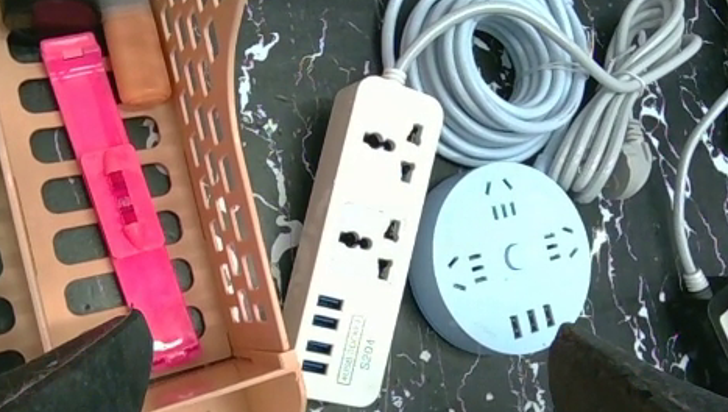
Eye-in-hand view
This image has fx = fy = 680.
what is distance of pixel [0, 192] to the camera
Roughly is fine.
Depth: 0.29 m.
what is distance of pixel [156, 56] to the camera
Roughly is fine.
Depth: 0.32 m.
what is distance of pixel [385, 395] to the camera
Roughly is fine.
Depth: 0.36 m.
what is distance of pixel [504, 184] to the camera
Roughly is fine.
Depth: 0.38 m.
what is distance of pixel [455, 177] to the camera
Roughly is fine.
Depth: 0.38 m.
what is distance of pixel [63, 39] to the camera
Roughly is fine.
Depth: 0.31 m.
